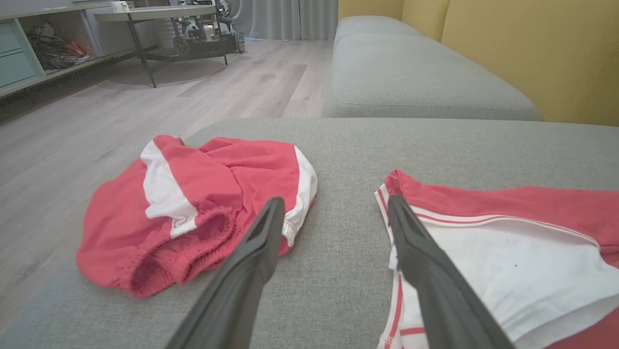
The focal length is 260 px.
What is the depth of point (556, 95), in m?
0.618
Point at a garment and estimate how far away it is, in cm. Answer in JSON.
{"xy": [171, 214], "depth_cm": 22.9}
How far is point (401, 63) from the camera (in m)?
0.824
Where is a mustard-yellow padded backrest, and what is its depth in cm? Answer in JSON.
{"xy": [571, 35], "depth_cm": 57.8}
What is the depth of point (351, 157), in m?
0.347
